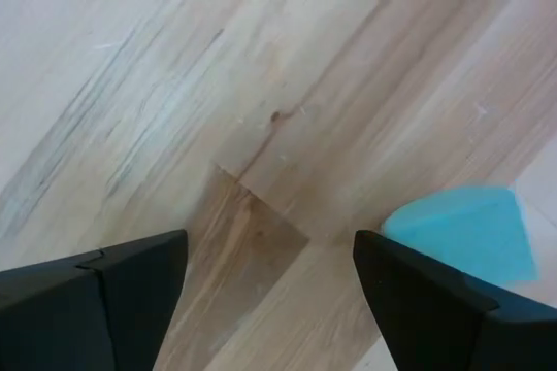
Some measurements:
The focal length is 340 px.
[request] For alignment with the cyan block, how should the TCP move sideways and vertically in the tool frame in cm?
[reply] 5.8 centimeters right, 1.0 centimeters up.
